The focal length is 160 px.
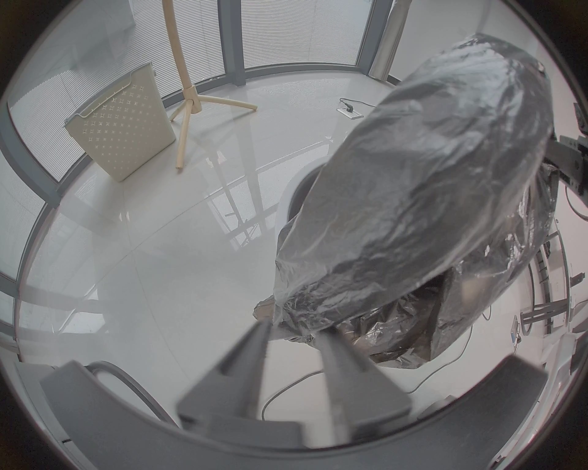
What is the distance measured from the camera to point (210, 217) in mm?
408

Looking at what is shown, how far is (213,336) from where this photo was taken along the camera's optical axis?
0.976ft

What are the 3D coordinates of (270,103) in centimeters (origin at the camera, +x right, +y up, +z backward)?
(-11.7, 68.0, -66.9)

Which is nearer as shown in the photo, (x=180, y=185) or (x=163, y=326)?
(x=163, y=326)

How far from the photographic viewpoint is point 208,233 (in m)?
0.391

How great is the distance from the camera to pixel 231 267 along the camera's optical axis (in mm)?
363

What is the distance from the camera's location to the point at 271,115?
24.44 inches

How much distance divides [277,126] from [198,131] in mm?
351

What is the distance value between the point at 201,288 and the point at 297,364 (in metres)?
0.281

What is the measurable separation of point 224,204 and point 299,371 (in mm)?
462

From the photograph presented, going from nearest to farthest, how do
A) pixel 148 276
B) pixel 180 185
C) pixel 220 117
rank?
pixel 148 276 < pixel 180 185 < pixel 220 117

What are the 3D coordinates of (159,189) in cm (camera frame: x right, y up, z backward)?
(-46.1, 15.8, -43.3)

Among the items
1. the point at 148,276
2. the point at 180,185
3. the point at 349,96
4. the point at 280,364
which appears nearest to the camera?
the point at 280,364

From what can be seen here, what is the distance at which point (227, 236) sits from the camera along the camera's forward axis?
0.392m

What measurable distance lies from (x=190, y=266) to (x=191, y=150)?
0.458m

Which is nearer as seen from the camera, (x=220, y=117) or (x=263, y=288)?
(x=263, y=288)

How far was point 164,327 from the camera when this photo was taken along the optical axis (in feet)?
0.942

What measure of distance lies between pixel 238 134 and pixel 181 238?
1.495ft

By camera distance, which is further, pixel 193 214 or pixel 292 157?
pixel 292 157

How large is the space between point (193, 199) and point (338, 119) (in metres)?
0.734

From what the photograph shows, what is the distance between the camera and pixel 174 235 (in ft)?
1.248

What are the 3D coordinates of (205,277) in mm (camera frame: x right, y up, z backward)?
(-212, -102, -348)

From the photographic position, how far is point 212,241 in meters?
0.383
